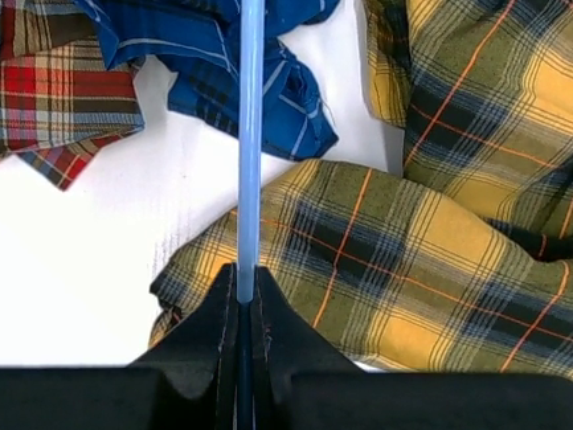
### From the camera's point of view, is the spot at <379, 24> or the spot at <297, 345> farther away?
the spot at <379, 24>

### What's the distance between the spot at <320, 156> and the spot at <297, 345>?
about 32.0 centimeters

### Depth estimate for the spot at <446, 344>, please.
about 37.2 centimeters

